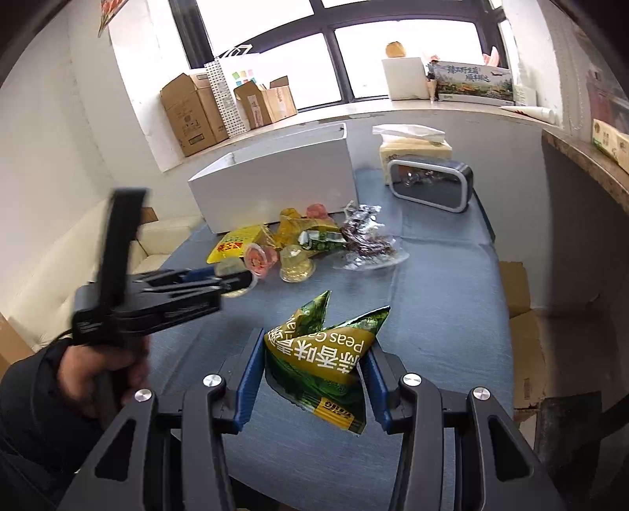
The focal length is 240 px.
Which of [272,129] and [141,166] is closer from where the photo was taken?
[272,129]

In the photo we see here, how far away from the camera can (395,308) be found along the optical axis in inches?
8.82

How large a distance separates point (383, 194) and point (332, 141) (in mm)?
144

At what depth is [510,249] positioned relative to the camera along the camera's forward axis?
21.99 inches

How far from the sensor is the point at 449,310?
202mm

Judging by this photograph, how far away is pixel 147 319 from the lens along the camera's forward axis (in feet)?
0.43

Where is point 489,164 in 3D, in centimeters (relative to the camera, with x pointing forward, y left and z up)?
(44.1, -45.2, 27.0)

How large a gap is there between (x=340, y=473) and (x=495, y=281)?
0.780 feet

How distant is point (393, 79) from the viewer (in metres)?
0.65

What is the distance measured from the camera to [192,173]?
824 mm

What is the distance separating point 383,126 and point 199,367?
466 mm

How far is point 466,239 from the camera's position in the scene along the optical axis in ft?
0.87

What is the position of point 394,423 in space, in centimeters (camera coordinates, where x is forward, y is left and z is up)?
(6.3, -2.7, -4.8)

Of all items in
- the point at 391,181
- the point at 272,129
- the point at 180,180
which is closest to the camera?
the point at 391,181

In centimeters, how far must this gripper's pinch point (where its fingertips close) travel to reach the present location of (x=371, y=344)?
3.9

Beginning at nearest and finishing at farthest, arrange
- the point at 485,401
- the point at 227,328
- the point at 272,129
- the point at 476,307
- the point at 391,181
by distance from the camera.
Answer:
the point at 485,401, the point at 476,307, the point at 227,328, the point at 391,181, the point at 272,129

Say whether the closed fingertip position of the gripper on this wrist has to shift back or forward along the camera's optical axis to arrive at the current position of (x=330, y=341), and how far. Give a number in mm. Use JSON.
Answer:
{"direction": "back", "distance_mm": 29}

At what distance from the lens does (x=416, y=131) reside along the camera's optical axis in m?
0.34

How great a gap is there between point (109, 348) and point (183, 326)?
0.17 meters

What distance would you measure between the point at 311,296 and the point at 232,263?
0.309 feet

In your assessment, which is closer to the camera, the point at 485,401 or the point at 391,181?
the point at 485,401

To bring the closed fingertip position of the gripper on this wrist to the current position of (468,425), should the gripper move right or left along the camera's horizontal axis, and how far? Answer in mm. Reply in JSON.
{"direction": "right", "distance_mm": 50}

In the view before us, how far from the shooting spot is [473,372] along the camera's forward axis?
0.15 m

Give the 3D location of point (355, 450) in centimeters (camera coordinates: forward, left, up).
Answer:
(13.8, -3.3, -13.0)

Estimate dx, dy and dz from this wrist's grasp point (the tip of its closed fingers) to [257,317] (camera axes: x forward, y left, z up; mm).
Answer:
(136, 60, -15)

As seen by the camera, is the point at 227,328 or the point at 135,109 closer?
the point at 227,328

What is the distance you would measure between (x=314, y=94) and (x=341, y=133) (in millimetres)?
758
